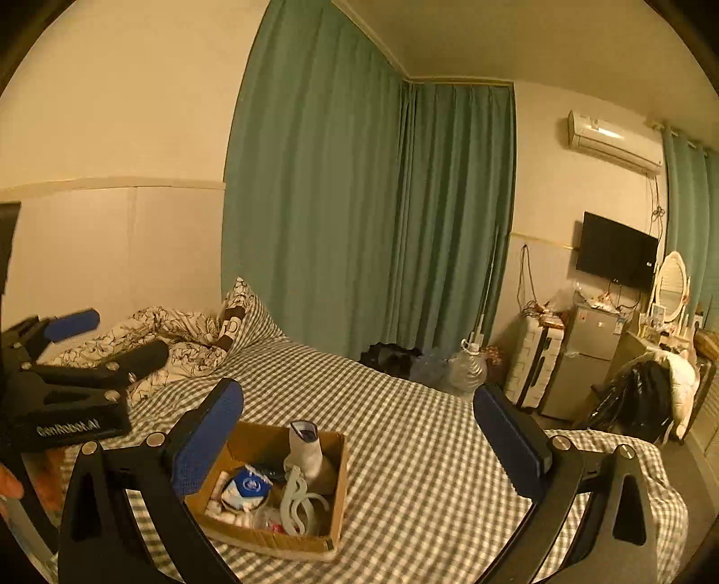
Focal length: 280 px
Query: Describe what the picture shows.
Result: A bedroom seen past dark gripper jaws, with an open cardboard box of assorted items on a checked bed, green curtains, and a TV and air conditioner on the far wall.
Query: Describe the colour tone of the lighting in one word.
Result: Warm
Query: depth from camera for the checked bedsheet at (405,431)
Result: The camera sees the checked bedsheet at (405,431) at a depth of 0.51 metres.
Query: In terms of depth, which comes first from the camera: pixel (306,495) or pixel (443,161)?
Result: Between pixel (306,495) and pixel (443,161), the lens is nearest to pixel (306,495).
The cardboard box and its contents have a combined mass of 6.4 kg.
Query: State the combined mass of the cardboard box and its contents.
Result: The cardboard box and its contents have a combined mass of 6.4 kg.
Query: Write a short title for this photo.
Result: Open box on a bed
